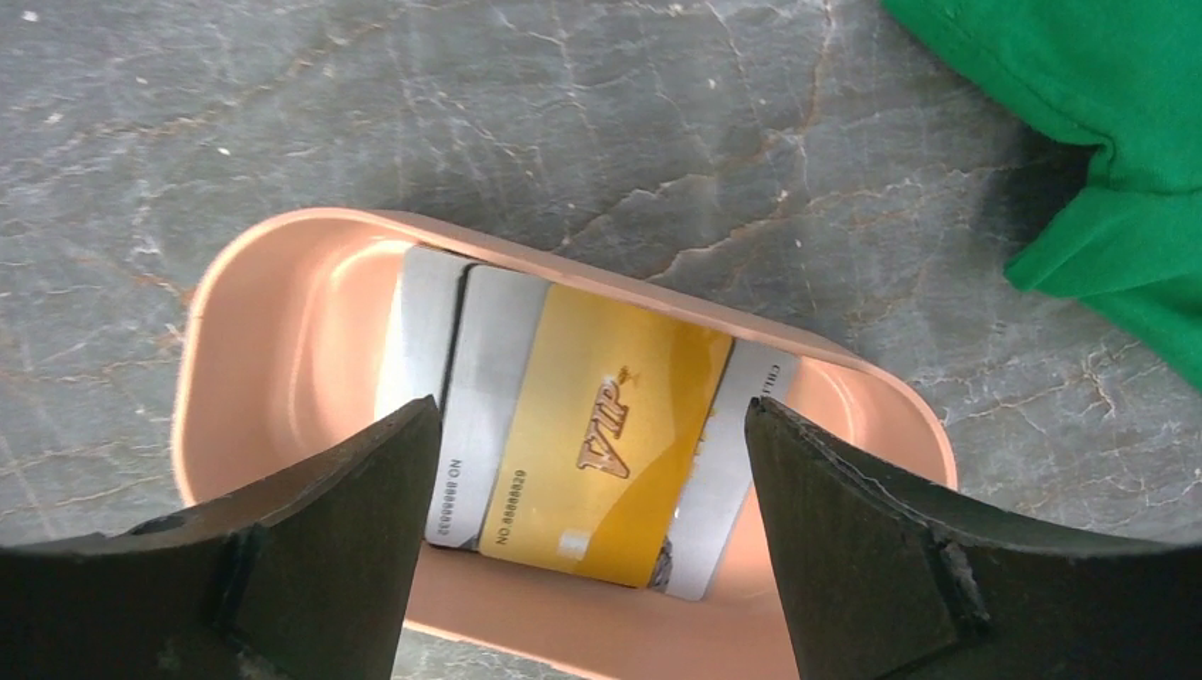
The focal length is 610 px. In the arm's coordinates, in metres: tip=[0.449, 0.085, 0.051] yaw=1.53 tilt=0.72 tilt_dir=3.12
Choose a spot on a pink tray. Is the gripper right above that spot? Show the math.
Pink tray: pixel (213, 326)
Where the gripper would land: (594, 386)
Gap right in the picture ≈ -0.092 m
Gap up in the picture ≈ 0.020 m
Picture right, in the arm's axes = (cos(yaw), sin(yaw)) = (cos(1.53), sin(1.53)) = (0.041, 0.999)
Picture up, in the arm's axes = (-sin(yaw), cos(yaw)) = (-0.999, 0.041)
Move = gap right × picture right + gap up × picture up = -0.092 × (0.041, 0.999) + 0.020 × (-0.999, 0.041) = (-0.024, -0.091) m
Goal = tip + move = (0.449, 0.085) + (-0.024, -0.091) = (0.425, -0.006) m
Distance to move = √((-0.024)² + (-0.091)²) = 0.094 m
Lined up (within 0.02 m)? 0.094 ≥ 0.02, so no
